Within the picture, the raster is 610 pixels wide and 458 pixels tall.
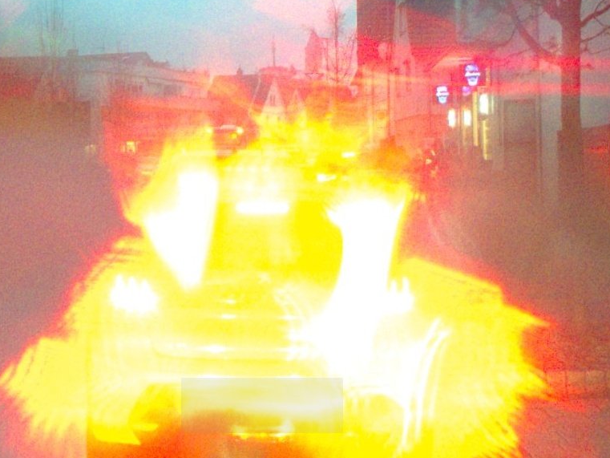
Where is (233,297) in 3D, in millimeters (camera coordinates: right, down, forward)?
(-326, 297, 5937)

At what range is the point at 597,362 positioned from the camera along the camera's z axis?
899 centimetres

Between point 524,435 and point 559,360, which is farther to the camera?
point 559,360

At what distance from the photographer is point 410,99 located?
52483mm

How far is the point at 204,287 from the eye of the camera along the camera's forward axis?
593 cm

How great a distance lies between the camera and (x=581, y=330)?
9821 millimetres

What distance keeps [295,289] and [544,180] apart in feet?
62.8

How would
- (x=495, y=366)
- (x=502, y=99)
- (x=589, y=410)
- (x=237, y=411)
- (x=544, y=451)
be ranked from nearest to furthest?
(x=237, y=411), (x=544, y=451), (x=589, y=410), (x=495, y=366), (x=502, y=99)

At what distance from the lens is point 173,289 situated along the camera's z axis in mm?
6084

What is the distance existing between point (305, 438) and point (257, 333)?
50 cm

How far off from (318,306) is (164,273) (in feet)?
2.40

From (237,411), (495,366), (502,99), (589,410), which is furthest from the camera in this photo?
(502,99)

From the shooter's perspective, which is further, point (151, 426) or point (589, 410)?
point (589, 410)

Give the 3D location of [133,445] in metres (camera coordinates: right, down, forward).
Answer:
(-0.79, 0.95, 6.02)

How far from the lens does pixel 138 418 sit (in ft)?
19.4

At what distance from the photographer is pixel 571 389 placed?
8570 mm

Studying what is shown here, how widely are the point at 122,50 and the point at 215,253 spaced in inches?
2871

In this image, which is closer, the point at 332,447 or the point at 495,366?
the point at 332,447

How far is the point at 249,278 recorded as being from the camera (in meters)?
5.95

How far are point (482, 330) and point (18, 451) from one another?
4971 mm

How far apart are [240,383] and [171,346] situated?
356mm

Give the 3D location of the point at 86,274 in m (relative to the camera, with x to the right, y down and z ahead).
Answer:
(-1.03, 0.21, 6.08)

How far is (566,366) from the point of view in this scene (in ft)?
29.1
